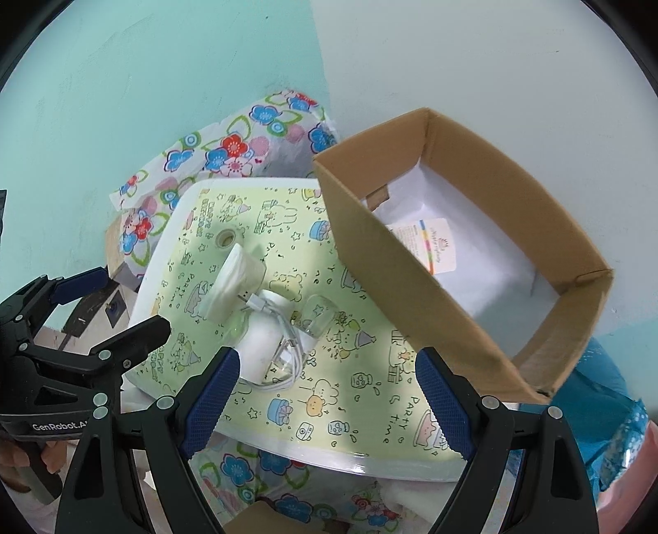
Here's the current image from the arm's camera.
larger camera distance the spot at pixel [490, 170] or the spot at pixel [133, 376]: the spot at pixel [133, 376]
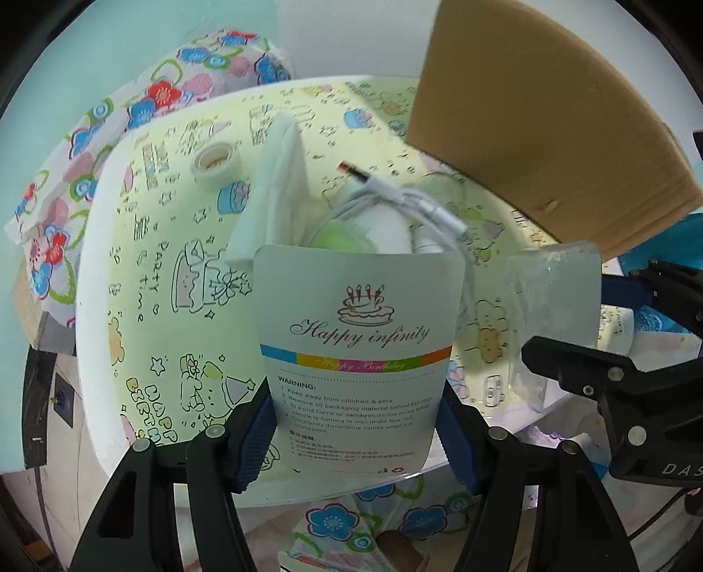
larger camera distance the spot at pixel [498, 441] or the spot at pixel [466, 206]: the spot at pixel [466, 206]
